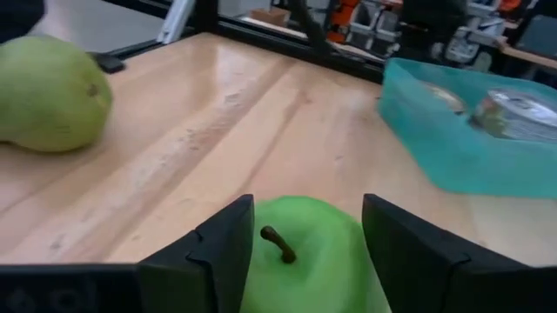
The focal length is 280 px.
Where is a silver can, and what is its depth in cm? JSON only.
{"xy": [515, 116], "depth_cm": 27.9}
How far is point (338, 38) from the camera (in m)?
2.366
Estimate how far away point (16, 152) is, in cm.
20.3
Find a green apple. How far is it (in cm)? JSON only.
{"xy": [310, 274], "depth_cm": 9.0}
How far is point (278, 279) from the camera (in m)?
0.090
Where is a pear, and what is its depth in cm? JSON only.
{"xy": [55, 87], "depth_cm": 17.9}
